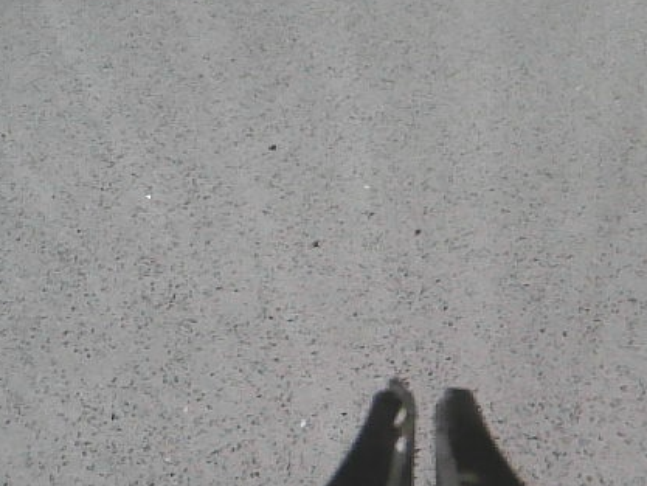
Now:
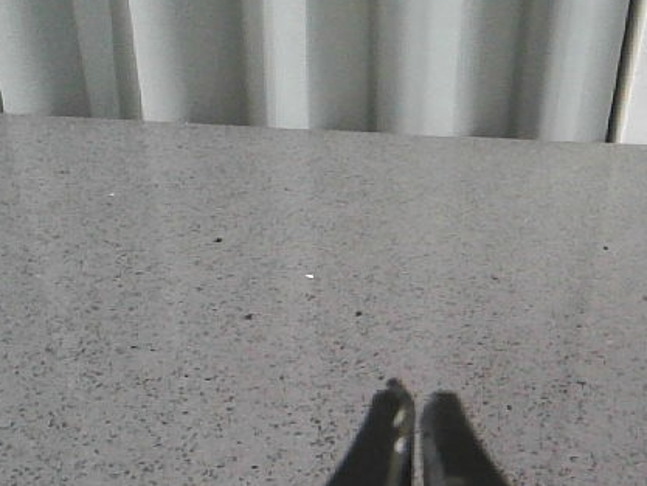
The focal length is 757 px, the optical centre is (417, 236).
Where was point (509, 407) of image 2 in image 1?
[565, 334]
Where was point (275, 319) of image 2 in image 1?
[340, 244]
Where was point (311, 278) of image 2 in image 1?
[368, 190]
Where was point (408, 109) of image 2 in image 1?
out of view
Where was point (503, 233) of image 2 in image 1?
[554, 110]
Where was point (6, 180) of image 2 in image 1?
[55, 83]
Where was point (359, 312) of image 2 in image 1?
[418, 230]
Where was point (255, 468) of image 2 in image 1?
[344, 415]
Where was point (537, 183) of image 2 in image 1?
[590, 32]
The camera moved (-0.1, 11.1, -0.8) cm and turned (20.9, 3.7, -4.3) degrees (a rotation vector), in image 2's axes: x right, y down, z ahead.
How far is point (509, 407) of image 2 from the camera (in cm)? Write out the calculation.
Match in image 1: (565, 334)
Lens distortion: small
Without the rotation = (565, 334) rotated by (-20.9, -3.7, 4.3) degrees = (510, 651)
Shift in y = 651 - 407 = 244 px
Pixels from centre = 651 - 236 = 415 px
Depth = (focal length · move down - pixels from centre · move ahead) / shift = (757 · 11.1 - 415 · (-0.8)) / 244 = (8402.7 - (-332)) / 244 = 8734.7 / 244 = 35.8 cm
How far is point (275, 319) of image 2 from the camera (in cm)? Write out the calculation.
Match in image 1: (340, 244)
Lens distortion: small
Without the rotation = (340, 244) rotated by (-20.9, -3.7, 4.3) degrees = (271, 527)
Shift in y = 527 - 319 = 208 px
Pixels from centre = 527 - 236 = 291 px
Depth = (focal length · move down - pixels from centre · move ahead) / shift = (757 · 11.1 - 291 · (-0.8)) / 208 = (8402.7 - (-232.8)) / 208 = 8635.5 / 208 = 41.5 cm
